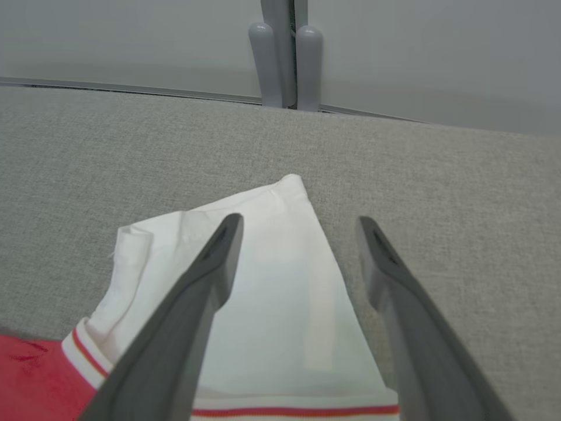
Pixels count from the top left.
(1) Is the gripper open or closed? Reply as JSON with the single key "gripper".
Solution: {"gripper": "open"}
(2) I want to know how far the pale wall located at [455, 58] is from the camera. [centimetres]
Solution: 37.9 cm.
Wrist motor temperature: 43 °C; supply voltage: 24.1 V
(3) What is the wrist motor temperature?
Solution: 43 °C
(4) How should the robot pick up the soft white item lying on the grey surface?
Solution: Pinch a raised fold gently and lift slowly so it doesn't slip or snag.
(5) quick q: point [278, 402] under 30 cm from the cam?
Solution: Yes.
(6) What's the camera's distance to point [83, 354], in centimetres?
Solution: 13.5 cm.
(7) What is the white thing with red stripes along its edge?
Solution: A piece of fabric
